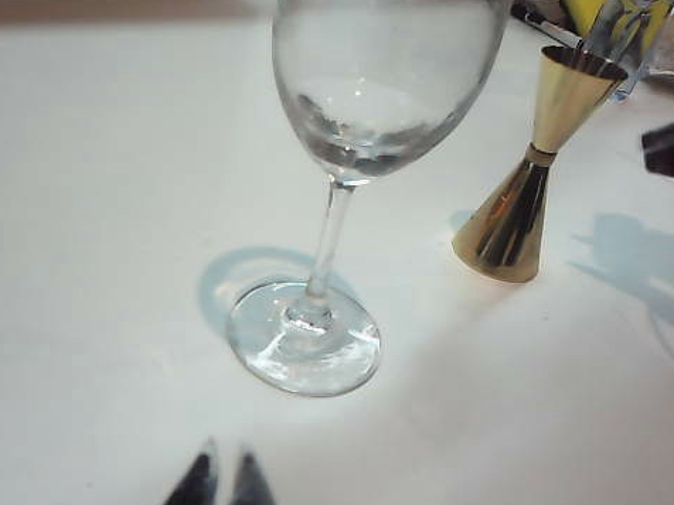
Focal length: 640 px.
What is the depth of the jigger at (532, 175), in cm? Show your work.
Actual span ≈ 13.0 cm
Edges: (486, 275), (589, 54)
Span in the image = √((589 - 486)² + (275 - 54)²) = 244 px
Depth = focal length · actual span / span in the image = 640 · 13.0 / 244 = 34.1 cm
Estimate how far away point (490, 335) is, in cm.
32.9
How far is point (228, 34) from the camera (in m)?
0.630
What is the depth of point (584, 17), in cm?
78.2
